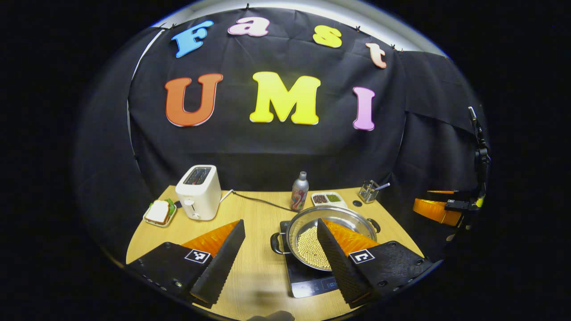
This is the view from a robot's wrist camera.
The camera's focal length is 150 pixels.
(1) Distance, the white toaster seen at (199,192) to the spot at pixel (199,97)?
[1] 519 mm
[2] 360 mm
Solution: 1
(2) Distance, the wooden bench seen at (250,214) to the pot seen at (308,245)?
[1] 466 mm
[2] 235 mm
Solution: 2
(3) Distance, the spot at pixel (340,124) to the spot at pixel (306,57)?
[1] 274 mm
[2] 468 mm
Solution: 2
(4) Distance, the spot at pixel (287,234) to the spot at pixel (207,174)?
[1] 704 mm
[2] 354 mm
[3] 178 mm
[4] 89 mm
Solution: 2
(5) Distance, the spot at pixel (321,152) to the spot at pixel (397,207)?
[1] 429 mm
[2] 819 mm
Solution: 2
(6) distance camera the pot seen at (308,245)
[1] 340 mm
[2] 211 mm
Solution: 1
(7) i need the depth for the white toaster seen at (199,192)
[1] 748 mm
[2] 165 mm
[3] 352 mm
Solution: 3
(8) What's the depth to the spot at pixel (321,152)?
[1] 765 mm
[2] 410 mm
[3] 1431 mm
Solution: 1
